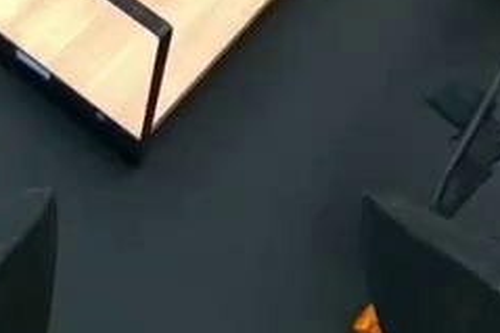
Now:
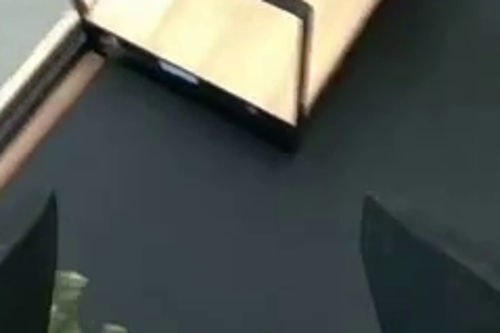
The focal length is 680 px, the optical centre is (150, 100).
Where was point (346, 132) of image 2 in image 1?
[190, 153]
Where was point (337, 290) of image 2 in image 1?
[152, 310]
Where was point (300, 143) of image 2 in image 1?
[144, 158]
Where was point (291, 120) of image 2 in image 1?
[137, 134]
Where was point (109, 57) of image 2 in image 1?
out of view
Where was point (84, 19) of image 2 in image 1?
out of view
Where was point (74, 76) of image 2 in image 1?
out of view
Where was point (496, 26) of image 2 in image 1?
[349, 73]
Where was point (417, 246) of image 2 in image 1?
on the gripper
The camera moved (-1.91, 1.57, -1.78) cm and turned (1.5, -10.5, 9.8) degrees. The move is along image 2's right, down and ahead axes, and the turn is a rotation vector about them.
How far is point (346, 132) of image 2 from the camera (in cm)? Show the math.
In image 1: (190, 153)
Lens distortion: small
Without the rotation = (190, 153) rotated by (-1.5, 10.5, -9.8) degrees = (328, 154)
Parallax in y = 154 - 132 = 22 px
Pixels from centre = 154 - 100 = 54 px
Depth = (focal length * move down - pixels from centre * move ahead) / parallax = (680 * 1.57 - 54 * (-1.78)) / 22 = (1067.6 - (-96.12)) / 22 = 1163.72 / 22 = 52.9 cm
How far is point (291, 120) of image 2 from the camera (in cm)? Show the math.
In image 1: (137, 134)
Lens distortion: small
Without the rotation = (137, 134) rotated by (-1.5, 10.5, -9.8) degrees = (270, 143)
Parallax in y = 143 - 120 = 23 px
Pixels from centre = 143 - 100 = 43 px
Depth = (focal length * move down - pixels from centre * move ahead) / parallax = (680 * 1.57 - 43 * (-1.78)) / 23 = (1067.6 - (-76.54)) / 23 = 1144.14 / 23 = 49.7 cm
